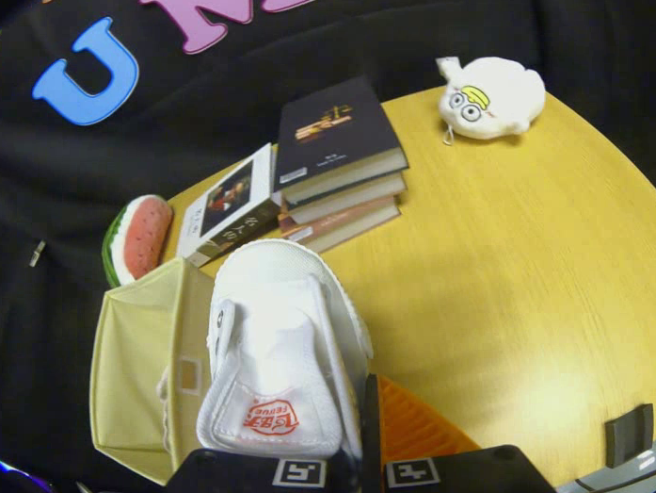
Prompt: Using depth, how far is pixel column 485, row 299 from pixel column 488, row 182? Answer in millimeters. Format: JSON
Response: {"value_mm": 195}

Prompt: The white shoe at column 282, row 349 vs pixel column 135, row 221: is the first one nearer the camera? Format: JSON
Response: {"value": true}

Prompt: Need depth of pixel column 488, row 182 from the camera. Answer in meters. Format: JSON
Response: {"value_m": 0.383}

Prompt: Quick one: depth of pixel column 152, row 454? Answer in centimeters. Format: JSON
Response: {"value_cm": 29.0}

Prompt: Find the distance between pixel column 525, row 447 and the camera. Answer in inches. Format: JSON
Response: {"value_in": 7.3}

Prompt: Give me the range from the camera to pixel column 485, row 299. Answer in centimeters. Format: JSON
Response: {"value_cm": 30.3}

